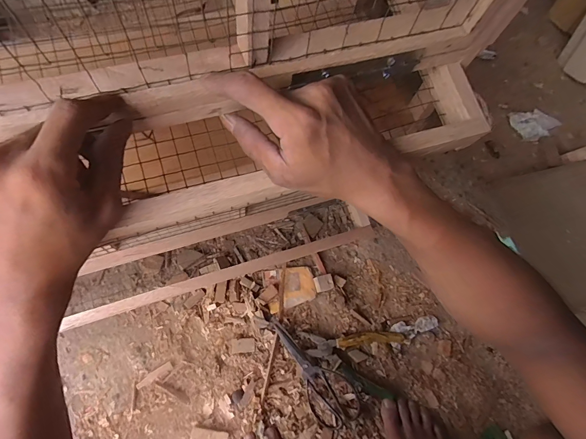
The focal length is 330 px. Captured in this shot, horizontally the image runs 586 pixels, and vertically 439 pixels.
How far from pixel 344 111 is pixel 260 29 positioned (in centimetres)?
7.7

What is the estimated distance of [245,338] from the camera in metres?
0.600

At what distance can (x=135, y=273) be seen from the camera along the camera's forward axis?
0.617 metres

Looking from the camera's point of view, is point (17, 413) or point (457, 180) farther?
point (457, 180)

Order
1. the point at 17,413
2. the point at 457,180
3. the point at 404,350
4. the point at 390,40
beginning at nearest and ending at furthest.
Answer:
the point at 17,413 → the point at 390,40 → the point at 404,350 → the point at 457,180

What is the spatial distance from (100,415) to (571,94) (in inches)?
49.43

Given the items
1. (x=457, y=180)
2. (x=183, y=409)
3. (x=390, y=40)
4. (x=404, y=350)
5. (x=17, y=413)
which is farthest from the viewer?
(x=457, y=180)

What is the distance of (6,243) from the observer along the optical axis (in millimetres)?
180

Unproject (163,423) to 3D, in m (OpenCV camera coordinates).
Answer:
(-0.209, 0.331, 0.541)

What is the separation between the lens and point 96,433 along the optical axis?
521 mm

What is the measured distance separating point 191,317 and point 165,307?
0.166 feet

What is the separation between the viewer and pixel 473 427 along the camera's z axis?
0.576m

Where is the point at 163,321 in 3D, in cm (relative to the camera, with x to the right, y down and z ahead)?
(-23.1, 18.2, 59.5)

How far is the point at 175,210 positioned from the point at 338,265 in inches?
18.58

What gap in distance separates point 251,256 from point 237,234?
53 millimetres

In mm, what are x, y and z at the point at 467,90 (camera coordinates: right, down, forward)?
(162, -120, 311)

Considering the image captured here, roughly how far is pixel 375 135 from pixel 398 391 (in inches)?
20.58

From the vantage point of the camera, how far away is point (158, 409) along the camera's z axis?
0.547 meters

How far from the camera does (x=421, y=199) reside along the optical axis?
0.831 ft

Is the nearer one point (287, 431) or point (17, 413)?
point (17, 413)

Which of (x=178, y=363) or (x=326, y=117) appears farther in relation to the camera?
(x=178, y=363)

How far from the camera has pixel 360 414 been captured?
56.5cm

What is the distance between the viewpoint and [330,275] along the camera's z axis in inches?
24.88
